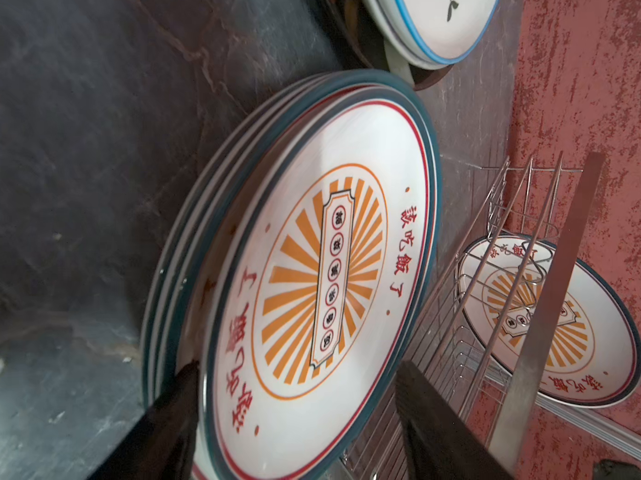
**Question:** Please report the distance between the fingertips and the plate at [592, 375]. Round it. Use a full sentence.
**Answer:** From the end effector fingertips to the plate at [592, 375] it is 38 centimeters.

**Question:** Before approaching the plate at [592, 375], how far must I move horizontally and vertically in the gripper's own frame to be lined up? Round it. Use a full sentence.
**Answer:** The alignment correction needed for the plate at [592, 375] in the gripper frame is 29 centimeters right and 19 centimeters down.

